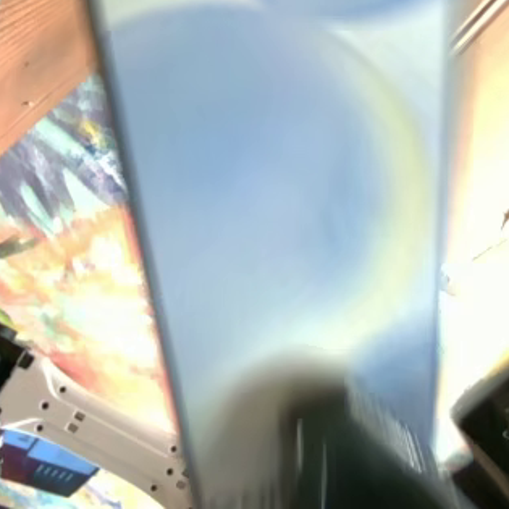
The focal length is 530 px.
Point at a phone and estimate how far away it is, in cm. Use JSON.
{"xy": [275, 29], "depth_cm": 8.9}
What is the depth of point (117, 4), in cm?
8.4
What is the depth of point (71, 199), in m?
1.078
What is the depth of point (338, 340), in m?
0.122
